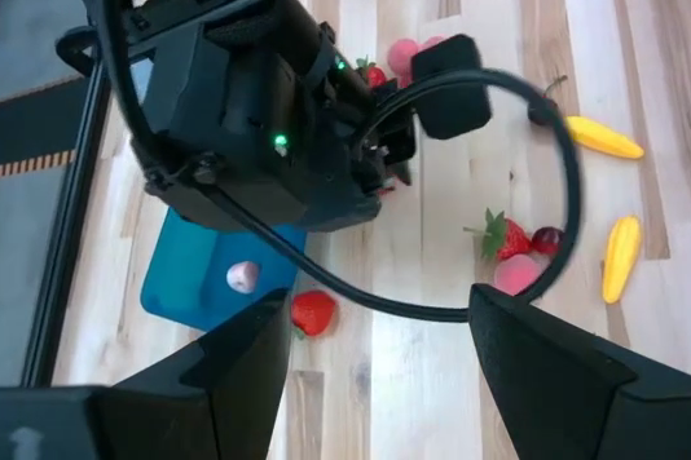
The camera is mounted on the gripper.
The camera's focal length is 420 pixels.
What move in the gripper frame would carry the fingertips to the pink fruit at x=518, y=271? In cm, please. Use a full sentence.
Using the gripper's own axes, the move from the fingertips to the pink fruit at x=518, y=271 is 12.1 cm to the right, 7.8 cm down and 18.4 cm forward.
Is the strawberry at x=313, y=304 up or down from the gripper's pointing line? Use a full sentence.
In the tool frame, the vertical direction toward the strawberry at x=313, y=304 is down.
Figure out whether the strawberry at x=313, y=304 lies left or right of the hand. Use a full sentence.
In this image, the strawberry at x=313, y=304 sits on the gripper's left.
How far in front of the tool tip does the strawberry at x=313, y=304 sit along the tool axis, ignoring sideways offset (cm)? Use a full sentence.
The remaining forward travel before the fingers are even with the strawberry at x=313, y=304 is 22.4 cm.
